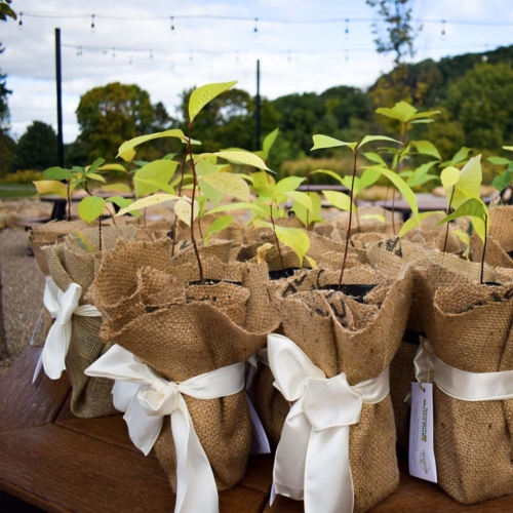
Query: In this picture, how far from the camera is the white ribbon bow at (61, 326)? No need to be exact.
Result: 84 centimetres
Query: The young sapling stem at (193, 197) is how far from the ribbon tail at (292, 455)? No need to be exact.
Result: 23 centimetres
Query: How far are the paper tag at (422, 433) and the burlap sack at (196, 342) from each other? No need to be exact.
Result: 22 centimetres
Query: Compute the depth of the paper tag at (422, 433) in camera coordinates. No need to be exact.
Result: 71 centimetres
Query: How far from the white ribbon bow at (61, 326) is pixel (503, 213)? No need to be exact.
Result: 49 centimetres
